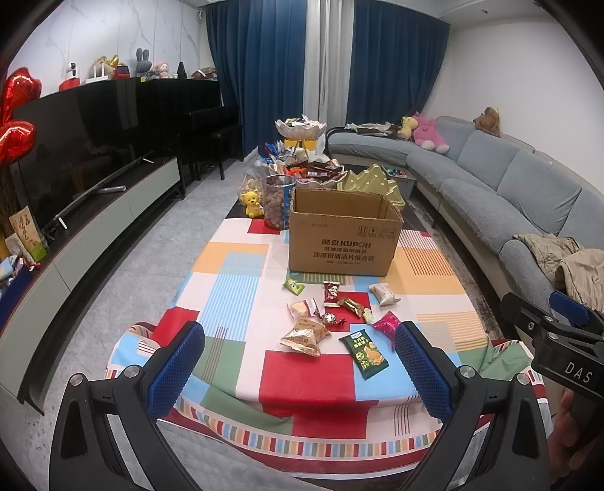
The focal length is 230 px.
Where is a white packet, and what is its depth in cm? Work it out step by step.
Location: (383, 294)
Opposite edges: (375, 283), (392, 305)
Apparent size = √((392 − 375)² + (305 − 283)²) = 28 px
True size ≈ 5.8 cm
Distance = focal length × true size / apparent size = 230 × 5.8 / 28 = 47.6 cm
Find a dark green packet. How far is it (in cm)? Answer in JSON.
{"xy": [364, 353], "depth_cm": 36.2}
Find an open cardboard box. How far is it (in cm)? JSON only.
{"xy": [343, 242], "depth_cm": 47.0}
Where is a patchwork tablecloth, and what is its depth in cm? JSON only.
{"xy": [226, 287], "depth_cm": 49.0}
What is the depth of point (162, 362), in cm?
7.3
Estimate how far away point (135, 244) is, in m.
1.277
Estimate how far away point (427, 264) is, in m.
0.572
